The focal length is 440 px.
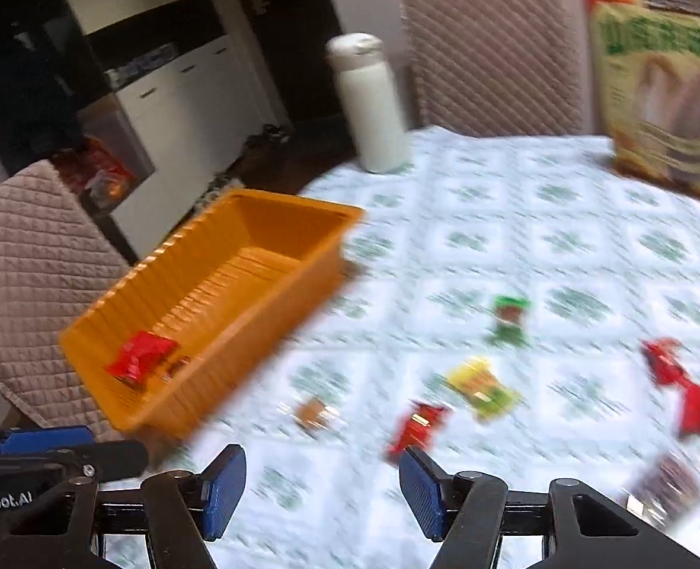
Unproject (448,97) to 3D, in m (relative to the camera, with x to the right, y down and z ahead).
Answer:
(0.262, -0.498, 1.080)

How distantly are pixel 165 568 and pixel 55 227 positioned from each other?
921 mm

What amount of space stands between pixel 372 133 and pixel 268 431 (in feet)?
1.29

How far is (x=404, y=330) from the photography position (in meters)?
0.35

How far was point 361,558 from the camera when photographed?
223 millimetres

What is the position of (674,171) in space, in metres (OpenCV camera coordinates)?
(0.362, -0.141, 0.389)

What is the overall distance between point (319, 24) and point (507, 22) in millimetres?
2101

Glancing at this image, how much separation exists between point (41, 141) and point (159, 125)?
0.66m

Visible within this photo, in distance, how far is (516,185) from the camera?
47.4 cm

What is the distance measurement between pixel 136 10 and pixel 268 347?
8.075ft

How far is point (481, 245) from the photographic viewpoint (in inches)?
16.19

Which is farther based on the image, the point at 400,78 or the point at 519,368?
the point at 400,78

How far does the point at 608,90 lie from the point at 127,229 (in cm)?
203.2

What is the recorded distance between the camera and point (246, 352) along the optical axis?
0.35 m

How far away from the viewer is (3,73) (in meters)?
1.39

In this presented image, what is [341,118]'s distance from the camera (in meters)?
3.03

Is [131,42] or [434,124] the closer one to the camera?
[434,124]

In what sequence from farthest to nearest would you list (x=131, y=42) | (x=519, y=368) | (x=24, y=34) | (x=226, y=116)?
(x=226, y=116) → (x=131, y=42) → (x=24, y=34) → (x=519, y=368)

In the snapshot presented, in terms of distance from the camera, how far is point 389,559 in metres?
0.22

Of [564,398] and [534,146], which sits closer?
[564,398]

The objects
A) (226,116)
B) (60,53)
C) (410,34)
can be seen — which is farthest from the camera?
(226,116)

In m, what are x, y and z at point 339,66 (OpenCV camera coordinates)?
(-0.009, -0.268, 0.497)

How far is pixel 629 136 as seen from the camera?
0.41m
